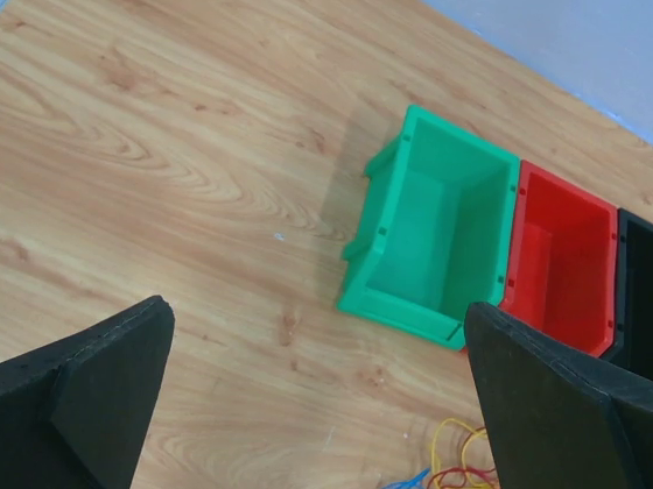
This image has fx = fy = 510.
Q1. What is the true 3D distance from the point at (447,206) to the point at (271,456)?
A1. They're about 0.292 m apart.

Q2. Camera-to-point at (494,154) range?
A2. About 0.455 m from the camera.

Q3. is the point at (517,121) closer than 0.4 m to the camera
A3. No.

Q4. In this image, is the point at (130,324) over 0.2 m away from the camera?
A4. No.

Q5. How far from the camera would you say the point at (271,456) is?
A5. Its depth is about 0.391 m.

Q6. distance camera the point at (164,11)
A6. 0.464 m.

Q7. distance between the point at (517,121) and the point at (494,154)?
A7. About 0.168 m, straight-line.

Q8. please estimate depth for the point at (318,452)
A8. The point at (318,452) sits about 0.405 m away.

